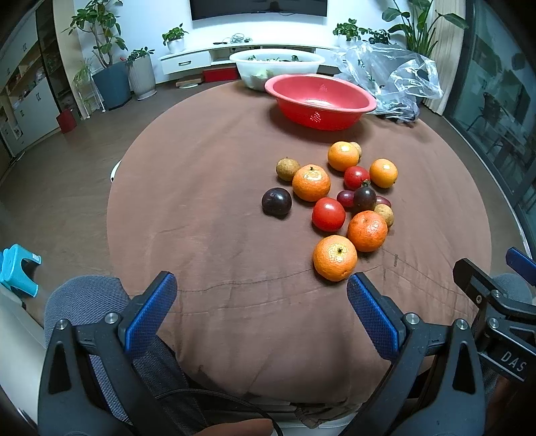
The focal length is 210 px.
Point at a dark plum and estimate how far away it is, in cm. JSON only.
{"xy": [276, 202], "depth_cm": 19.8}
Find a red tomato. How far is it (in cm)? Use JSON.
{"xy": [328, 214], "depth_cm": 18.1}
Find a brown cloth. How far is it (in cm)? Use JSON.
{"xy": [208, 188], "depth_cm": 23.6}
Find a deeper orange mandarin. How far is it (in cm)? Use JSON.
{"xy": [367, 230], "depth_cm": 16.3}
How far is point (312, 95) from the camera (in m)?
0.370
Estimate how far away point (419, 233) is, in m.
0.188
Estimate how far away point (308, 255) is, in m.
0.182
